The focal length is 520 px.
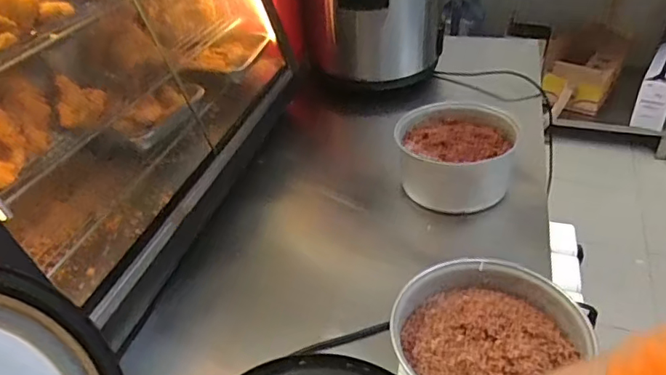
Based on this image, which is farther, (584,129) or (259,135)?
(584,129)

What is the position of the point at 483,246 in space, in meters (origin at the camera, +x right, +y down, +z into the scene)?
(0.316, 0.123, 1.102)

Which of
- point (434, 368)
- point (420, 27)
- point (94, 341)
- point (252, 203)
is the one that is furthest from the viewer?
point (252, 203)

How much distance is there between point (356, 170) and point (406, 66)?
1.184ft

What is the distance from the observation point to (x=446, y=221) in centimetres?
104.9

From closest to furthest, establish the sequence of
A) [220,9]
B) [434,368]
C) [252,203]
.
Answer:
[434,368] → [220,9] → [252,203]

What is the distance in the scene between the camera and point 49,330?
429mm

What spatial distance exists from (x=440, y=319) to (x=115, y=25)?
767mm

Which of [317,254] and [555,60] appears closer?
[317,254]

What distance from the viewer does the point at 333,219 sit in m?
1.71

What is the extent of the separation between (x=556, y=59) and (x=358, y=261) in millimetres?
1314

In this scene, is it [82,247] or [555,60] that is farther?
[555,60]

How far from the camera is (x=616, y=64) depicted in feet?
7.79

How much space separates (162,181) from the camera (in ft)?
3.07

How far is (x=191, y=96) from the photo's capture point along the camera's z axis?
979 millimetres

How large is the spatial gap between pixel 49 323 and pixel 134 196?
0.48 meters

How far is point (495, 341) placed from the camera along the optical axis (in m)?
0.65

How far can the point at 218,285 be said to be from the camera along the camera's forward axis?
1.47 meters

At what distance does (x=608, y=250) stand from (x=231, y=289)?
1447 mm

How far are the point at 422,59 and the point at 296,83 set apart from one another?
0.35m

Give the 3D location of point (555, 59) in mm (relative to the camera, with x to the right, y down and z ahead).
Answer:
(972, -558, 2291)

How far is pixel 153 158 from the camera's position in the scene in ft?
3.14

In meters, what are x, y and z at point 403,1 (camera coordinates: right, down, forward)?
(0.172, -0.452, 1.269)
